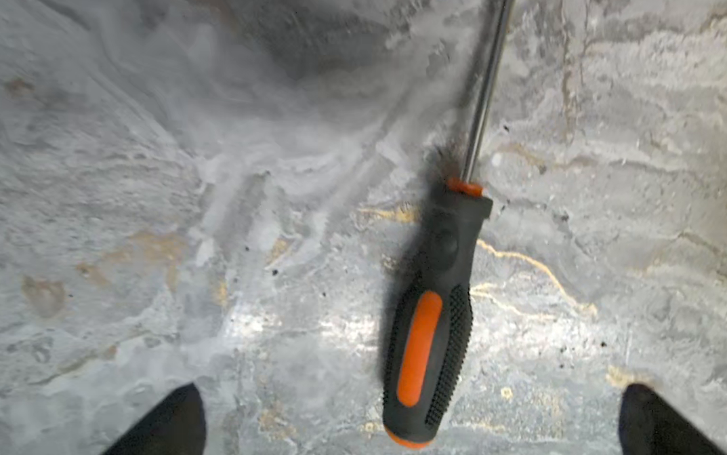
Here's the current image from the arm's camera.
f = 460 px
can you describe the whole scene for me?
a screwdriver with a black and orange handle is lying on a grey marble-look surface with white and gold veining. its metal shaft runs off the top of the picture. two dark, blurry gripper tips show at the bottom left and bottom right corners.

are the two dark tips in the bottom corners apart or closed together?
they're wide apart.

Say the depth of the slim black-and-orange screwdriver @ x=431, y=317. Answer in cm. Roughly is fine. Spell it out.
seventeen centimetres

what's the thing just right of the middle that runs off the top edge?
a black and orange screwdriver

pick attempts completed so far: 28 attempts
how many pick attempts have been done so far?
28 attempts

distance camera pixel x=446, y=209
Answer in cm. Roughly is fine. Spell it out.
seventeen centimetres

